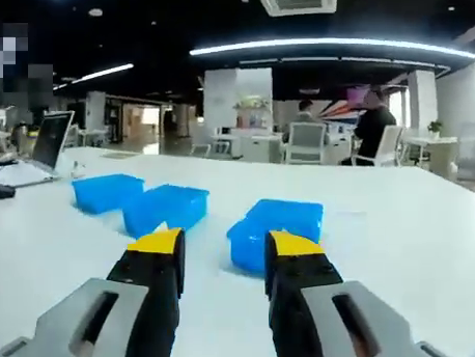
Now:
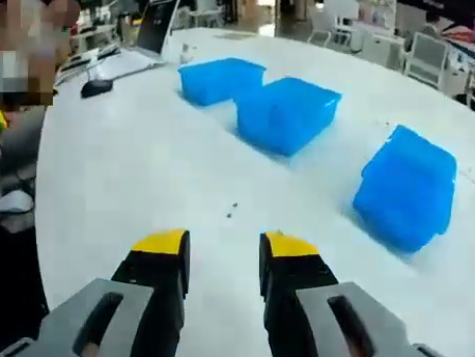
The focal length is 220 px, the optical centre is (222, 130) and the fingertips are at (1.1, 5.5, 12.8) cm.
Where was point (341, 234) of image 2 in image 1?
[228, 284]
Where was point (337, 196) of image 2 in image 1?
[218, 261]
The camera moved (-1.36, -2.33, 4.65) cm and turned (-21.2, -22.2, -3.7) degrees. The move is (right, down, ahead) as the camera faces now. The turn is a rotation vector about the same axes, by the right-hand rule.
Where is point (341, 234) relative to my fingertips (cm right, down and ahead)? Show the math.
Match in image 1: (228, 284)
Lens distortion: too large to triangulate
Depth ≈ 21.1 cm
Right of the camera ≈ 14.0 cm
Down from the camera ≈ 12.2 cm
From the fingertips = (right, down, depth) - fingertips = (14.0, 12.2, 21.1) - (1.1, 5.5, 12.8) = (12.9, 6.7, 8.3) cm
Between the fingers? no
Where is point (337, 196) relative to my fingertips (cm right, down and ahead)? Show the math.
Match in image 1: (218, 261)
Lens distortion: too large to triangulate
Depth ≈ 27.0 cm
Right of the camera ≈ 16.2 cm
Down from the camera ≈ 9.3 cm
From the fingertips = (right, down, depth) - fingertips = (16.2, 9.3, 27.0) - (1.1, 5.5, 12.8) = (15.1, 3.8, 14.2) cm
Between the fingers? no
